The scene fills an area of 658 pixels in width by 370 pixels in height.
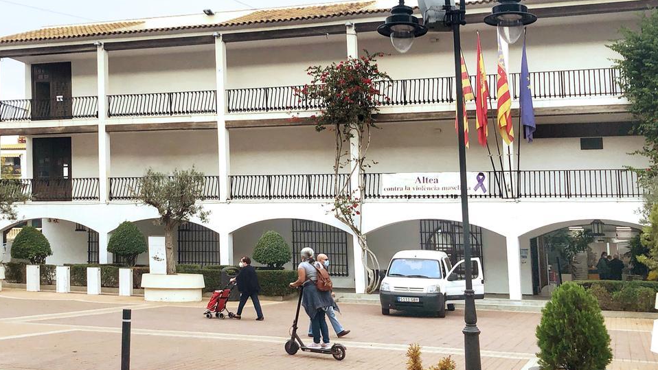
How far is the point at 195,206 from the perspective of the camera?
82.2 feet

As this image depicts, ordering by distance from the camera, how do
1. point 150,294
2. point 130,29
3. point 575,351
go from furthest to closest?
point 130,29 > point 150,294 > point 575,351

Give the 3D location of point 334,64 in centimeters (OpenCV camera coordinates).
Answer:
(19, -411, 2505)

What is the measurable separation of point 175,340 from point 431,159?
1470 centimetres

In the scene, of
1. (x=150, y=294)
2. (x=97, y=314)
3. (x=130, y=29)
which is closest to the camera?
(x=97, y=314)

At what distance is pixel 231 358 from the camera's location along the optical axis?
11612 mm

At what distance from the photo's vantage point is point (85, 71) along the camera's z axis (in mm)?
29177

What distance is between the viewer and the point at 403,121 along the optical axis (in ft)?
85.7

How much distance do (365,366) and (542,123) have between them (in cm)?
1628

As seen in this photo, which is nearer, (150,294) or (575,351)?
(575,351)

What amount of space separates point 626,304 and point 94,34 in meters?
20.1

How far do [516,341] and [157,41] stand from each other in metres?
17.8

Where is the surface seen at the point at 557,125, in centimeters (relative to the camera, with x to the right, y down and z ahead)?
(769, -199, 2516)

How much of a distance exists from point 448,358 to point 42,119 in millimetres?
25586

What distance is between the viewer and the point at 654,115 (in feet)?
72.1

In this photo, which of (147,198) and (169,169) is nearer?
(147,198)

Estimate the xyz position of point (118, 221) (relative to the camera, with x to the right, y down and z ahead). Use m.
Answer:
(-7.69, 1.33, 26.49)

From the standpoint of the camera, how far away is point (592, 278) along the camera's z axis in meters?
25.6

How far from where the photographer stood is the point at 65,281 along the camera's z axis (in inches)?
993

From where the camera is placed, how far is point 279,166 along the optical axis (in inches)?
1083

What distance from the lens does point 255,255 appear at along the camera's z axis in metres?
23.9

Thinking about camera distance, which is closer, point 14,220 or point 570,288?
point 570,288

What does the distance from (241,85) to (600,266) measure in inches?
563
